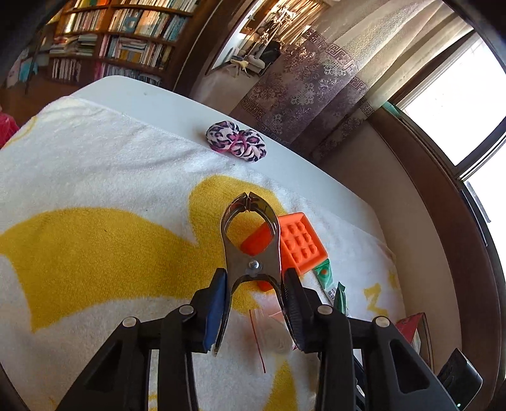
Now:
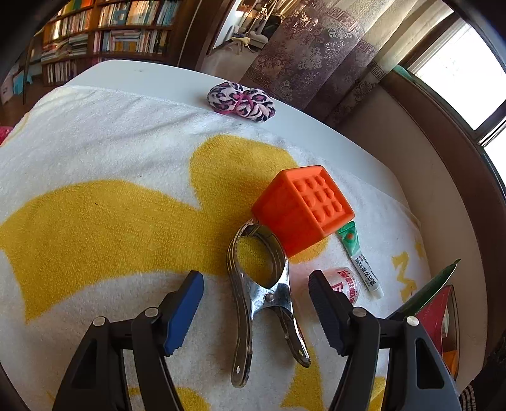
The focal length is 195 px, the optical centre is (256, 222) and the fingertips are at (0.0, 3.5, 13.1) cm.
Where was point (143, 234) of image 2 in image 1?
[148, 263]
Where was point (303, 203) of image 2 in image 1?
[284, 246]
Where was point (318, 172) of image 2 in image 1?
[299, 218]
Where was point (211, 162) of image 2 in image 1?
[207, 202]
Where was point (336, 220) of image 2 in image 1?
[311, 261]
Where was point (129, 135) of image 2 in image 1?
[134, 167]
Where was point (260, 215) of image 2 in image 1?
[248, 252]
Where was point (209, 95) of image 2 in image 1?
[208, 132]
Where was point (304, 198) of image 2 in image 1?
[285, 242]
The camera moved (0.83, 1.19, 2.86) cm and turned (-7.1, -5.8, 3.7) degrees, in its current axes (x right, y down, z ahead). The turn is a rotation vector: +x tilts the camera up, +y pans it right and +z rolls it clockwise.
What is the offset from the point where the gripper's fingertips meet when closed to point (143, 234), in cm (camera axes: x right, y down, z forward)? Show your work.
Match in image 1: (148, 263)
Lens distortion: large, but it has little effect on this depth
Without the rotation = (148, 263) rotated by (7.1, 5.8, -3.7) degrees = (176, 243)
Parallax in x = 176 - 143 = 33 px
Pixels from centre = 176 - 256 = -80 px
Depth = (focal length * move right - pixels from centre * move ahead) / parallax = (195 * 0.83 - (-80) * 2.86) / 33 = (161.85 - (-228.8)) / 33 = 390.65 / 33 = 11.8 cm
Right of the camera: about -7.7 cm
Down from the camera: about 0.8 cm
Offset = (right, down, depth) - fingertips = (-7.7, 0.8, 11.8) - (0.0, 3.5, 13.1) = (-7.7, -2.7, -1.3) cm
Between the fingers? no
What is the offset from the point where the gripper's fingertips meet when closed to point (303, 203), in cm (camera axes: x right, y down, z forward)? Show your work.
Match in image 1: (284, 246)
Lens distortion: too large to triangulate
Estimated depth: about 12.6 cm
Right of the camera = (x - centre x) * depth / focal length = (303 - 256) * 12.6 / 195 = 3.0 cm
Down from the camera = (y - centre y) * depth / focal length = (203 - 222) * 12.6 / 195 = -1.2 cm
Offset = (right, down, depth) - fingertips = (3.0, -1.2, 12.6) - (0.0, 3.5, 13.1) = (3.0, -4.7, -0.5) cm
Between the fingers? no
